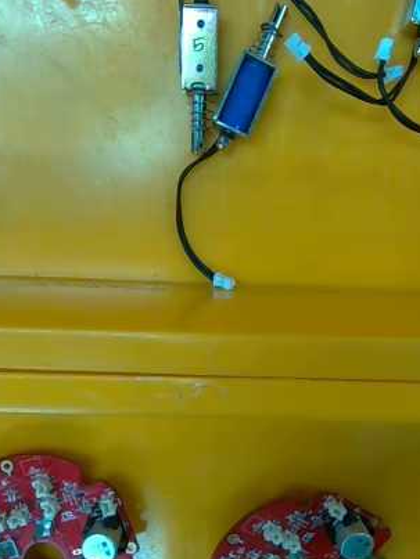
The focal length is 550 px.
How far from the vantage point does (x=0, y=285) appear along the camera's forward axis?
23.1 centimetres

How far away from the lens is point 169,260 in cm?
24.0

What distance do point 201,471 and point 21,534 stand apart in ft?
0.297

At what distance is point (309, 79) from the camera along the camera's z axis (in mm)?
228

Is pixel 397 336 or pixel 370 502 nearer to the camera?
pixel 397 336

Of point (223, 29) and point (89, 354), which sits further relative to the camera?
point (223, 29)

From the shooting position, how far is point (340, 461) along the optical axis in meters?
0.256

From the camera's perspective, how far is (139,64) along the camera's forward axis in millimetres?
226

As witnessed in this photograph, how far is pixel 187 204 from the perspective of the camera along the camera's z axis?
0.236 metres

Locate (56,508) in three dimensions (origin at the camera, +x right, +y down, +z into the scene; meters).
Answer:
(-0.072, 0.107, 0.245)

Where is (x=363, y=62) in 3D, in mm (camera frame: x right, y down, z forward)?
(62, -87, 226)

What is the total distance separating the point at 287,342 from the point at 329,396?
24mm

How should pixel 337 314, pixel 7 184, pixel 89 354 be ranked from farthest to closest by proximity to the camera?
pixel 7 184
pixel 337 314
pixel 89 354

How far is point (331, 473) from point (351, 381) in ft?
0.317

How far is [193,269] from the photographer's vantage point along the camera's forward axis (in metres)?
0.240

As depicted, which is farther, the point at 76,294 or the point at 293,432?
the point at 293,432

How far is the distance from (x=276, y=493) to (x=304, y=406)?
0.317 feet

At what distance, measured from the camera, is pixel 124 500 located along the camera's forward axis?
0.259 m

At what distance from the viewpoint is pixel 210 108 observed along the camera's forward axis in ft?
0.750

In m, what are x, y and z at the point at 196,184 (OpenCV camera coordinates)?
(-0.006, -0.040, 0.235)

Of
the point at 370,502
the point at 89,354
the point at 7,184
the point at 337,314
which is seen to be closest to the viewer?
the point at 89,354

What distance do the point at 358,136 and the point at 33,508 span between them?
22.0 cm

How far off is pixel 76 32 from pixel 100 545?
0.704 feet
